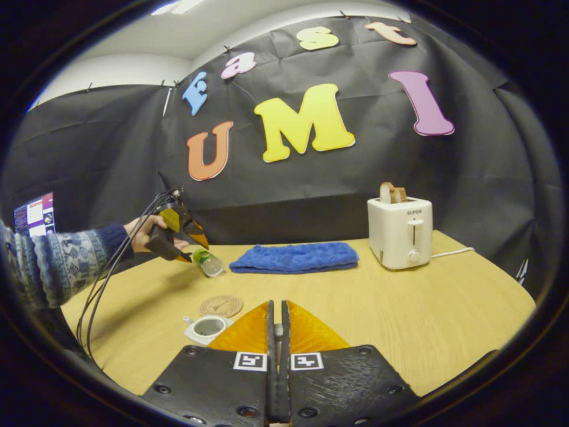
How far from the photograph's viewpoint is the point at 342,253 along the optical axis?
450mm

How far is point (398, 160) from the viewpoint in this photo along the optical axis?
48.2 cm

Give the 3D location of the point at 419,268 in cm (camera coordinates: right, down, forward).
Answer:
(30.0, 13.5, 32.5)

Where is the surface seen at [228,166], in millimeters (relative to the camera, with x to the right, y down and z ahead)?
(-243, -232, 781)

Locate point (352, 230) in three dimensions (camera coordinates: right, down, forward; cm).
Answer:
(22.6, 6.2, 59.5)

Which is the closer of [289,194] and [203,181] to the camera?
[289,194]

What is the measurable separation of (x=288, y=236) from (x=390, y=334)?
53.9 centimetres

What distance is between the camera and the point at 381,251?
1.285ft

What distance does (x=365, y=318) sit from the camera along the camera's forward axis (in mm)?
230

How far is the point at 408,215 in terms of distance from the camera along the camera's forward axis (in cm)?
31.9

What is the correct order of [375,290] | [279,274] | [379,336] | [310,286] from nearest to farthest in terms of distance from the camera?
[379,336], [375,290], [310,286], [279,274]

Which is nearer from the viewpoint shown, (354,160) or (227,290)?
(227,290)

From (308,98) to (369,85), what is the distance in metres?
0.24

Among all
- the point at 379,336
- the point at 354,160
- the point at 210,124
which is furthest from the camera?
the point at 210,124

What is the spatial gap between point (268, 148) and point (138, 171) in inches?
35.42

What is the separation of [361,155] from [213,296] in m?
0.61

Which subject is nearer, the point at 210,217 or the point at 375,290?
the point at 375,290

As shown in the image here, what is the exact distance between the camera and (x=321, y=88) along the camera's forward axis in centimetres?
56.0

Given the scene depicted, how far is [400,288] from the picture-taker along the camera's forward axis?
28.0 centimetres

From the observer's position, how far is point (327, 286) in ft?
1.19

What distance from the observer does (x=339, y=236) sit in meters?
0.62

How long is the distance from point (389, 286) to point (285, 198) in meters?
0.47

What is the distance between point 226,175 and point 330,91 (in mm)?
582
